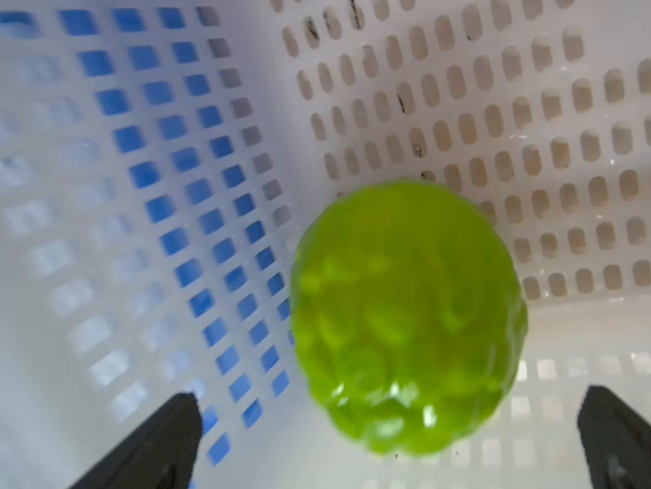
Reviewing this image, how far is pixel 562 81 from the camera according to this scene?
116 millimetres

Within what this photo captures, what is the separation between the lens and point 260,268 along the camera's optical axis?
5.88 inches

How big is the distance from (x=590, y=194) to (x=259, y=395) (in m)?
0.135

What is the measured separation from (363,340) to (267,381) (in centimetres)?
6.1

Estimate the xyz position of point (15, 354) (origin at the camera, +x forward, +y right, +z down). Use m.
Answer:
(0.108, -0.071, 0.023)

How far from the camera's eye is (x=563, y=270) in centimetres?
14.0

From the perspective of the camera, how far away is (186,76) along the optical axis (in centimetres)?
13.0

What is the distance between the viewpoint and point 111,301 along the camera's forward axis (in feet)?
0.381

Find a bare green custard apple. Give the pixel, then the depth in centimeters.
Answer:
(404, 318), 10.1 centimeters

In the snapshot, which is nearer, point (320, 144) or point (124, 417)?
point (124, 417)

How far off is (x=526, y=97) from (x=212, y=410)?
0.141 meters

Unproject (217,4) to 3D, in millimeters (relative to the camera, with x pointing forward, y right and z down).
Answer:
(138, -38, -80)

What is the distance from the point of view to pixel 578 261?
0.448 feet

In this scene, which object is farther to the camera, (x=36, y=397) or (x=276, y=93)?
(x=276, y=93)

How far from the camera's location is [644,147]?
0.371ft

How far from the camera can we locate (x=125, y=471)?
0.276 ft

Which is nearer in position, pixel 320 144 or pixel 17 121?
pixel 17 121

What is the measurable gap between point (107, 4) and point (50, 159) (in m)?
0.044
